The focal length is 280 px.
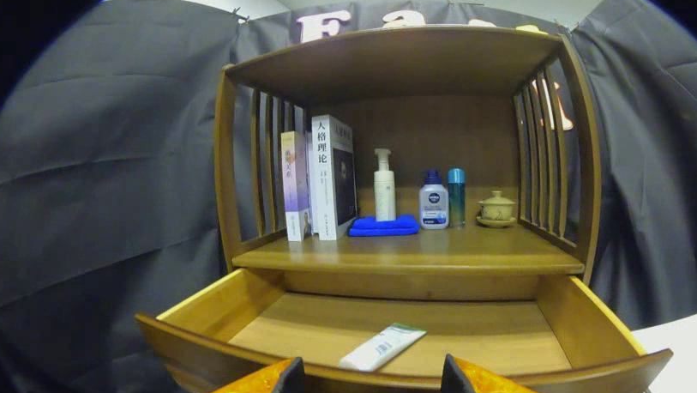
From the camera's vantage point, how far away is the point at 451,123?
0.638 meters

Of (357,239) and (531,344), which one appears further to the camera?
(357,239)

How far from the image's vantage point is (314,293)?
0.506 meters

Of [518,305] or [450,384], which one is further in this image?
[518,305]

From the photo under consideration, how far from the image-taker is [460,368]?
0.100 meters

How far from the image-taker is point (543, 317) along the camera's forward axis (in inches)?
12.29

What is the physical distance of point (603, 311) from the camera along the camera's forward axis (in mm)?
164

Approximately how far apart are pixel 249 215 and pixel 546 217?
0.919 metres

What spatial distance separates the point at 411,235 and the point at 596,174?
0.345 m

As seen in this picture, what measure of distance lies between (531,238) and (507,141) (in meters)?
0.315

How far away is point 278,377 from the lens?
0.100 metres

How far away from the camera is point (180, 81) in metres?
0.900

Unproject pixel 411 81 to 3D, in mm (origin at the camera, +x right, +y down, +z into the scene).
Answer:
(128, -297, 565)

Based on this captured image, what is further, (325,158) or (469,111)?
(469,111)

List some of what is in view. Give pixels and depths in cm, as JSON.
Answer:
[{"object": "lidded tea cup", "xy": [496, 210], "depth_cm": 52.0}, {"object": "white pump bottle", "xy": [385, 186], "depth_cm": 58.9}, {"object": "folded blue cloth", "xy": [385, 226], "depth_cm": 52.7}, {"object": "countertop", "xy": [409, 258], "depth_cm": 35.2}]

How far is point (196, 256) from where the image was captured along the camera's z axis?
0.880 metres

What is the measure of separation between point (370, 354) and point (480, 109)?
2.123 feet

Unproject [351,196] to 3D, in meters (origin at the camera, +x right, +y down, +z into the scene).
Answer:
(0.007, 0.000, 0.639)
